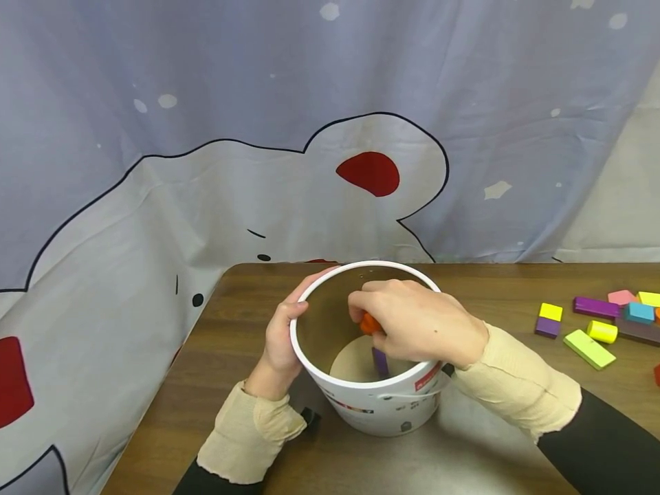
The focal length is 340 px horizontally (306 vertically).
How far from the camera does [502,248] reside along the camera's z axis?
0.623 m

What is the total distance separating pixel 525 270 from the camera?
0.634 m

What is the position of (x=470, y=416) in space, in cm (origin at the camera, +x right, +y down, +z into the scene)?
(19.7, 26.3, 46.2)

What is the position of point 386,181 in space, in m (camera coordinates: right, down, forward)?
(0.091, -0.119, 0.539)

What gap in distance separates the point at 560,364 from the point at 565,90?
1.355ft

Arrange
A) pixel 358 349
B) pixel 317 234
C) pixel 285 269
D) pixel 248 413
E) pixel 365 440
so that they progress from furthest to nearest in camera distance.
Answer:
pixel 285 269 > pixel 317 234 > pixel 358 349 > pixel 365 440 > pixel 248 413

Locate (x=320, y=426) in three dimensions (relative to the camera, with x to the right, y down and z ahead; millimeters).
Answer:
(-13, 288, 489)

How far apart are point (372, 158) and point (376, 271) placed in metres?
0.199

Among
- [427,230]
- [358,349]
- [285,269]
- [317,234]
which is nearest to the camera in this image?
[358,349]

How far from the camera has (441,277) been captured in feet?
2.144

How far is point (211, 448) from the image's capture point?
381 mm

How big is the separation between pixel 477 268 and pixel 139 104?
0.640 m

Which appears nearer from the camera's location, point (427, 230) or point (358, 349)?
point (358, 349)

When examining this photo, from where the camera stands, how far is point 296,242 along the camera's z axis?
2.325 feet

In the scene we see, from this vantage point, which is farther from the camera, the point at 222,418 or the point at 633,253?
the point at 633,253

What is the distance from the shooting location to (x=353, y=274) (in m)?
0.451

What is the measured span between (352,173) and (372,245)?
190 millimetres

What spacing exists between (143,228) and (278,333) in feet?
1.128

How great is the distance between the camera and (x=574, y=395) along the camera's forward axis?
26.9 cm

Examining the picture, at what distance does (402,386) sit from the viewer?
32.6 centimetres

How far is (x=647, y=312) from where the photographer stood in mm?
490

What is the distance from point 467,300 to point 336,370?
26.9 cm

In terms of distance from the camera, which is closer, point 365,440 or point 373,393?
point 373,393
